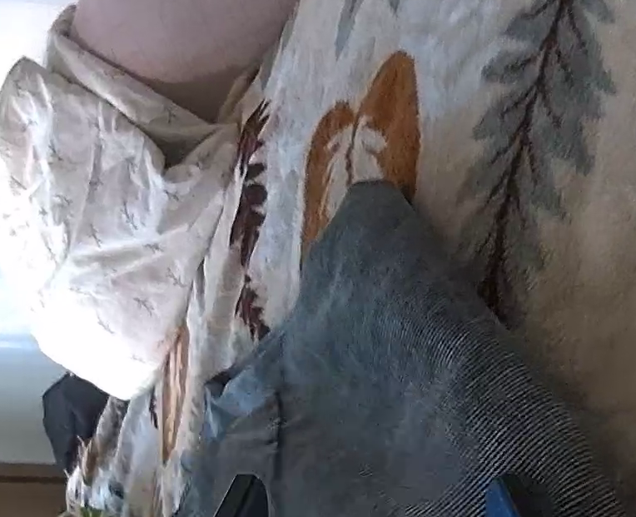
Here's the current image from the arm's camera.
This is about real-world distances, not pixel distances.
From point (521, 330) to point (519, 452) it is 5 cm.
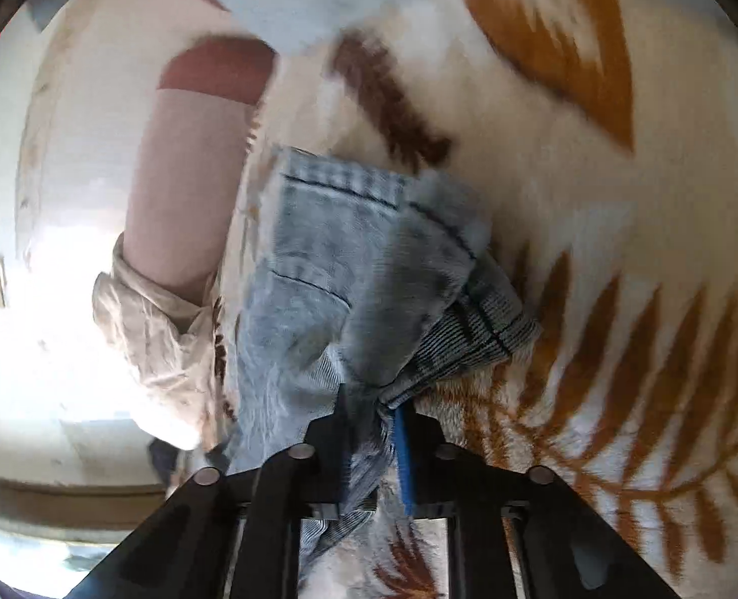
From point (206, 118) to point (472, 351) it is 49 cm.
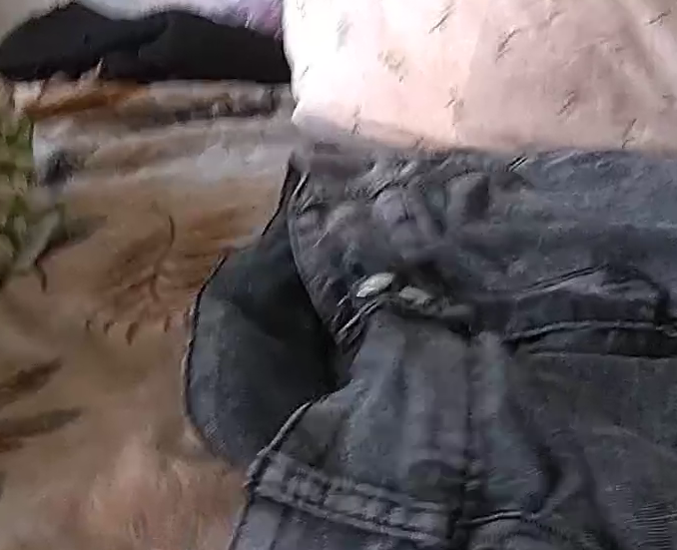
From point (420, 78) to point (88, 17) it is 43 cm.
